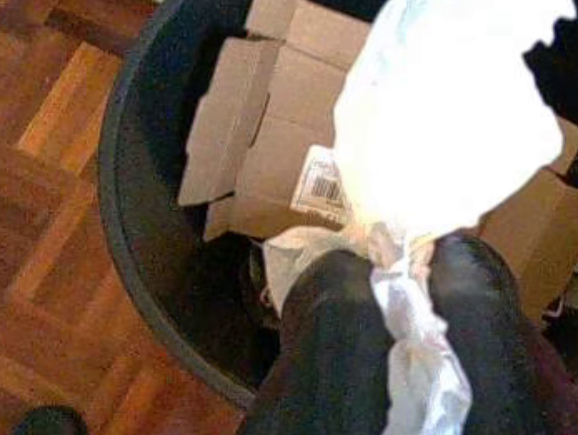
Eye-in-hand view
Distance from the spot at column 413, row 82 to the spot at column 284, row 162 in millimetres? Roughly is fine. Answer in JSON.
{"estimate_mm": 376}
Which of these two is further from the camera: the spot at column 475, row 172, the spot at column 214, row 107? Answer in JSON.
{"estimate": "spot at column 214, row 107"}
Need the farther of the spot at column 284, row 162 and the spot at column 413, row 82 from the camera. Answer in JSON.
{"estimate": "spot at column 284, row 162"}
